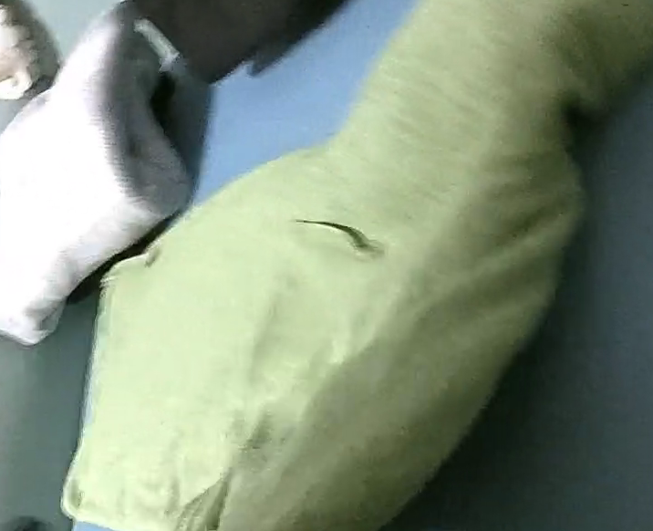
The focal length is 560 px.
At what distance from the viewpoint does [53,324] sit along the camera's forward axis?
1.550 feet

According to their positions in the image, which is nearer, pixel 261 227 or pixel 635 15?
pixel 635 15

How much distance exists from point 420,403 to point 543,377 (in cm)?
5.5

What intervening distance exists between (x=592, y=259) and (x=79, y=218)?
347mm

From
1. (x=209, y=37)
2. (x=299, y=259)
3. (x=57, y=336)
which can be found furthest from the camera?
(x=57, y=336)

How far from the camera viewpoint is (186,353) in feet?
1.079

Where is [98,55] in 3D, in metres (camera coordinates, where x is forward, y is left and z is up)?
(0.382, 0.161, 0.169)

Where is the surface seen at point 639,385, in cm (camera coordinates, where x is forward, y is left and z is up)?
(14.9, -9.5, -2.9)

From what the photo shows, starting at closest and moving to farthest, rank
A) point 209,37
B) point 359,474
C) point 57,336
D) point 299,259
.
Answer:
1. point 359,474
2. point 299,259
3. point 209,37
4. point 57,336

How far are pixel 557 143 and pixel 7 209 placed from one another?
43.6 cm

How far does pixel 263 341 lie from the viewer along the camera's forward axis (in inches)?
10.41

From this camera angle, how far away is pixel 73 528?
432 mm

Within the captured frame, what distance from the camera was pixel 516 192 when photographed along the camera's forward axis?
6.61 inches

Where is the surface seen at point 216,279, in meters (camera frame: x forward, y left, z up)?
(0.324, 0.063, -0.007)

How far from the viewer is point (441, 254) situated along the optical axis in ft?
0.532

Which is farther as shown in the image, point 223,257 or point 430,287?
point 223,257

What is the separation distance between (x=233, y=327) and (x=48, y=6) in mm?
495

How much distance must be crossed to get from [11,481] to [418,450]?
438 mm

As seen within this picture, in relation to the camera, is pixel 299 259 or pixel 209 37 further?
pixel 209 37

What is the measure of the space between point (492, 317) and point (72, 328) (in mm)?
450

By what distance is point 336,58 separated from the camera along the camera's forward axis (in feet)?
1.011

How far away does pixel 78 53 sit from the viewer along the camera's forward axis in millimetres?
407

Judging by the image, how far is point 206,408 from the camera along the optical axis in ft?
0.962
